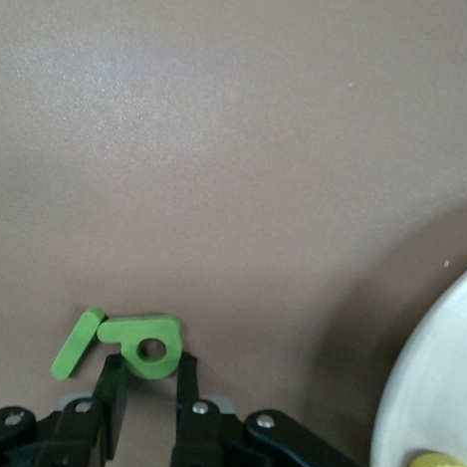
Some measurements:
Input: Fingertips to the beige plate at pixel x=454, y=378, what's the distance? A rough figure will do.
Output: 0.12 meters
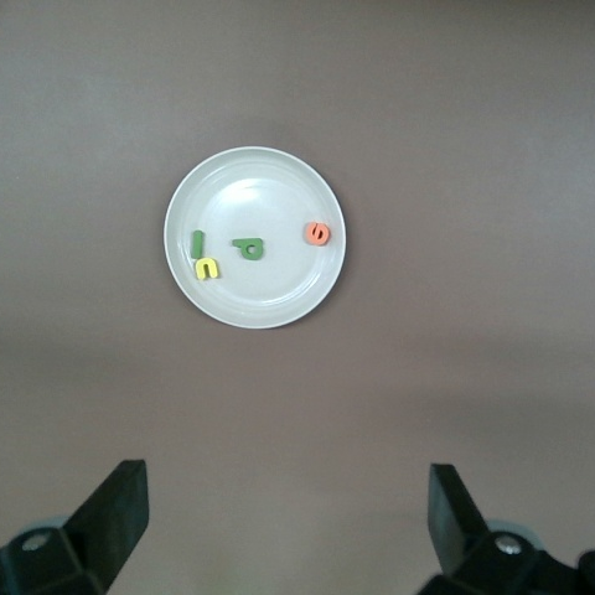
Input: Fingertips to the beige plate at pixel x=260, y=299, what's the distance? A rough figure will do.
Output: 0.40 meters
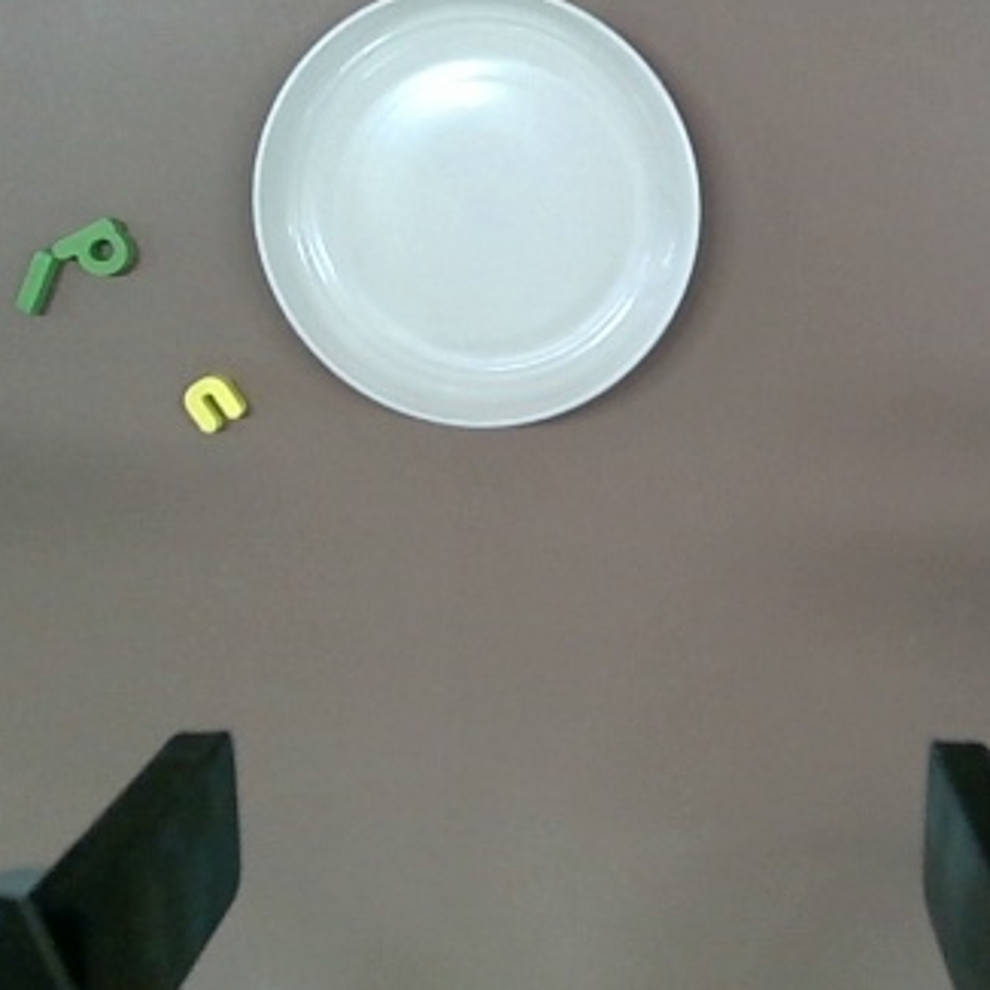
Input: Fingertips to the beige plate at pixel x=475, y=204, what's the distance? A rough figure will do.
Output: 0.40 meters
